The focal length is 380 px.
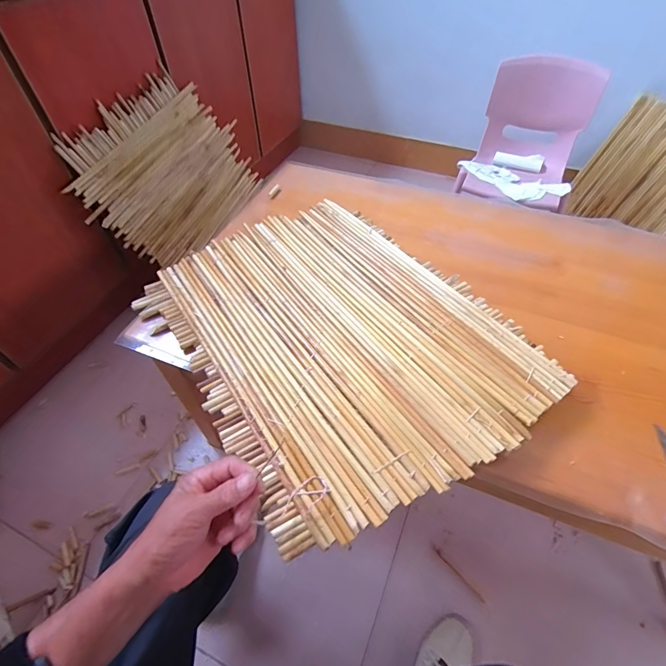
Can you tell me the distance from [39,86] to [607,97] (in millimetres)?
1776

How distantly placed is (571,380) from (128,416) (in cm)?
100.8

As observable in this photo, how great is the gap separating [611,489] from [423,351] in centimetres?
26.4

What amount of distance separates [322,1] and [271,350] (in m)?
1.45

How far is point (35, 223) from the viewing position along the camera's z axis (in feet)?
2.87

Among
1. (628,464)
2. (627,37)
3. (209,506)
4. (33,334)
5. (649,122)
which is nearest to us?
(209,506)

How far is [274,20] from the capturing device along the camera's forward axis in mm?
1250

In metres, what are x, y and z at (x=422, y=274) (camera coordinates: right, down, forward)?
(0.148, -0.097, 0.625)

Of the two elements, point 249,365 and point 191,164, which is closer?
point 249,365

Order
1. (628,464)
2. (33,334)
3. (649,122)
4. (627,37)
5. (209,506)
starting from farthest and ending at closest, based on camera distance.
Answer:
(627,37), (649,122), (33,334), (628,464), (209,506)

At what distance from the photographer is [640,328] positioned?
58.3cm

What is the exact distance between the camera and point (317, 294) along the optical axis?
0.61 metres

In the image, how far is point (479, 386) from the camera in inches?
18.95

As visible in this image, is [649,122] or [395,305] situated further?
[649,122]

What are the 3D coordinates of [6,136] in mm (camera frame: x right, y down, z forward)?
(-628, -378, 726)

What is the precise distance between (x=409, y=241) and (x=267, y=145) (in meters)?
1.08

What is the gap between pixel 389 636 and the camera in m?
0.69

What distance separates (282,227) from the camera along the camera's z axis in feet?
2.35

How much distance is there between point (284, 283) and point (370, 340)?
18.3 cm

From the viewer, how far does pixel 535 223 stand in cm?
74.4

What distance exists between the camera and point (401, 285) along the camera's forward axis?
1.986 ft

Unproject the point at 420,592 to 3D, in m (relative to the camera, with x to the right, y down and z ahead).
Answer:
(0.171, 0.506, 0.735)

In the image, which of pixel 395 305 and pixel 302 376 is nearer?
pixel 302 376
